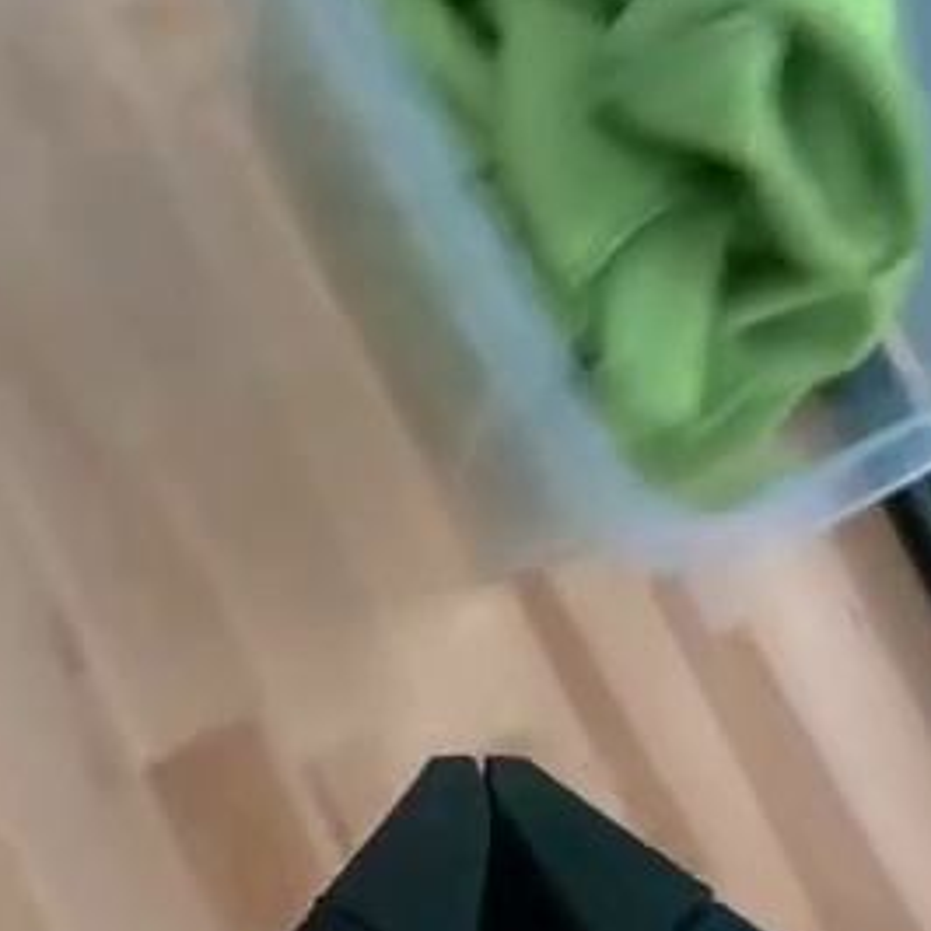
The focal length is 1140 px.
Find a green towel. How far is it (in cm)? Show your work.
Location: (687, 113)
Endpoints: (534, 252), (901, 55)
Size in pixels = sqrt((901 - 534)**2 + (252 - 55)**2) = 417 px
Actual size ~ 9.7 cm
Depth = focal length * actual size / size in pixels = 1140 * 9.7 / 417 = 26.5 cm
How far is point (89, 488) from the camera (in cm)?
36.1
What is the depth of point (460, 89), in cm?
30.6
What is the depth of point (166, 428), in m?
0.368
